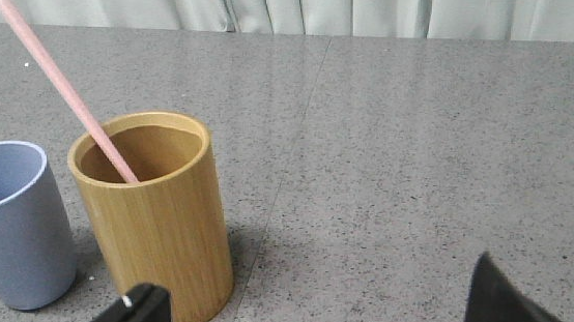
gripper left of the blue cup at column 15, row 225? (Y/N) N
In which vertical direction within the image would the gripper move away from the chopstick at column 65, row 88? down
gripper needs to line up with the bamboo cup at column 160, row 215. which way should it move sideways, left or right? left
What sideways direction in this view does the chopstick at column 65, row 88 need to be moved for it to be in line with the gripper? right
Using the chopstick at column 65, row 88 as the origin, is the blue cup at column 15, row 225 up or down along the image's vertical axis? down
